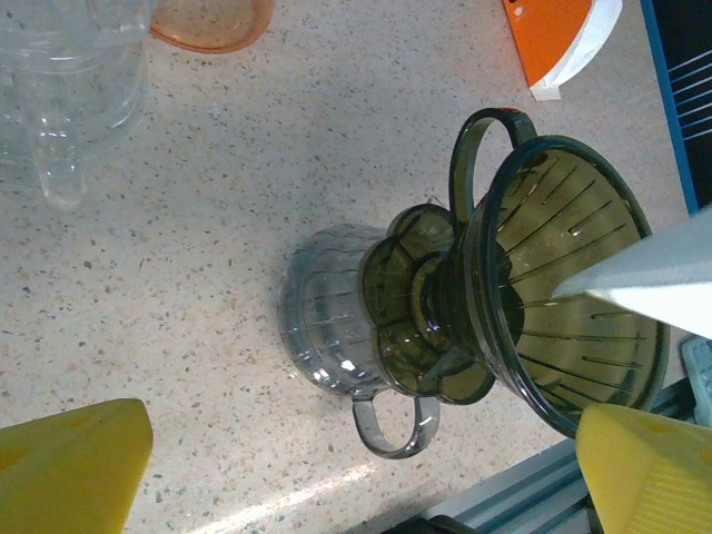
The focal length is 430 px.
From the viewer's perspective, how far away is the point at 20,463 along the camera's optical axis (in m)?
0.065

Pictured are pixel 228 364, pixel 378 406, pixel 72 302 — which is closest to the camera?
pixel 72 302

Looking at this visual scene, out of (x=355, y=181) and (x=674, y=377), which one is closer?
(x=355, y=181)

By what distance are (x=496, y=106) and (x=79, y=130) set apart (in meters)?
0.350

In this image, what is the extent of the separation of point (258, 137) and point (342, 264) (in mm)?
116

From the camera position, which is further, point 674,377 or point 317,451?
point 674,377

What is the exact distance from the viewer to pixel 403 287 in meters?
0.196

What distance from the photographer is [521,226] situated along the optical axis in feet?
0.621

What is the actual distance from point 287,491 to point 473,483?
15.2cm

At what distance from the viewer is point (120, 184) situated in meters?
0.234

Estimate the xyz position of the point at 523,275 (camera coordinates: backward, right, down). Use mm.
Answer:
(-201, 78, 4)

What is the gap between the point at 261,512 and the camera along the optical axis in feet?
0.803

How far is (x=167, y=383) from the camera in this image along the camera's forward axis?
0.757 ft

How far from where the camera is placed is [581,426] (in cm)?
9.1

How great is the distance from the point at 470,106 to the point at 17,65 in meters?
0.331

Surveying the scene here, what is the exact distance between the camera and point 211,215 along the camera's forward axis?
0.257 meters

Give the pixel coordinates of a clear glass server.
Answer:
(328, 317)

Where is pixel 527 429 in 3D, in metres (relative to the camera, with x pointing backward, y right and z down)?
(-0.366, 0.146, 0.139)
